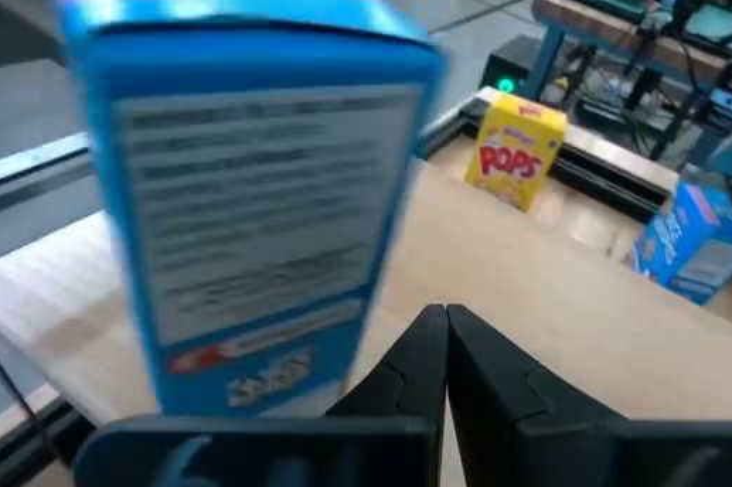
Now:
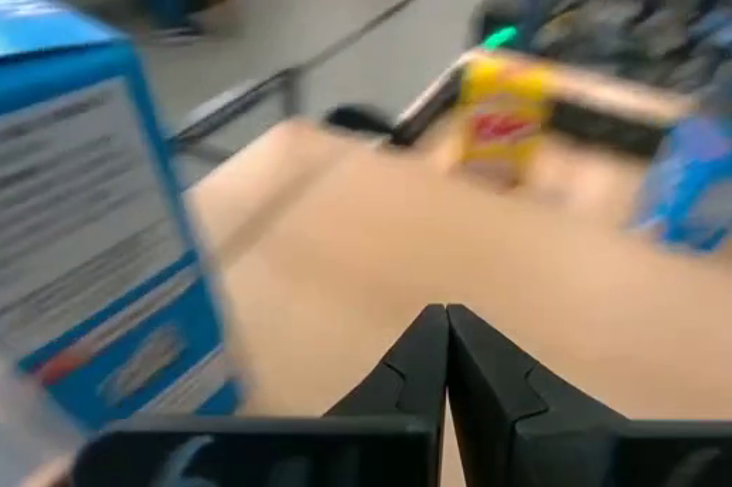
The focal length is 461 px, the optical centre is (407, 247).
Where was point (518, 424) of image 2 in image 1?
on the gripper
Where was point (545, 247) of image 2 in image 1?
[559, 267]
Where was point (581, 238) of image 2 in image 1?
[592, 266]
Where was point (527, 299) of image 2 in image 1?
[540, 311]
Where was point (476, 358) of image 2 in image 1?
on the gripper
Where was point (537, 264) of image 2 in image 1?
[550, 281]
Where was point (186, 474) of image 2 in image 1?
on the gripper
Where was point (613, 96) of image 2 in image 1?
[613, 156]
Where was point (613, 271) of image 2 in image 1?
[621, 300]
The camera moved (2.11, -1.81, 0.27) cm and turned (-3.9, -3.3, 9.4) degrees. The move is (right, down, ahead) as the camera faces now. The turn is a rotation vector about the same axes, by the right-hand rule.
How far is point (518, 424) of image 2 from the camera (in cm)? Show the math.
Match in image 1: it moves with the camera, so can't triangulate
Estimated depth ≈ 5.8 cm
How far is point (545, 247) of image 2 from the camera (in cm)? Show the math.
Match in image 1: (559, 267)
Lens distortion: small
Without the rotation = (559, 267) rotated by (3.9, 3.3, -9.4) degrees = (588, 208)
Parallax in x = 588 - 545 = 43 px
Pixels from centre = 588 - 407 = 181 px
Depth = (focal length · move right - pixels from centre · move ahead) / parallax = (461 · 2.11 - 181 · 0.27) / 43 = (972.71 - 48.87) / 43 = 923.84 / 43 = 21.5 cm
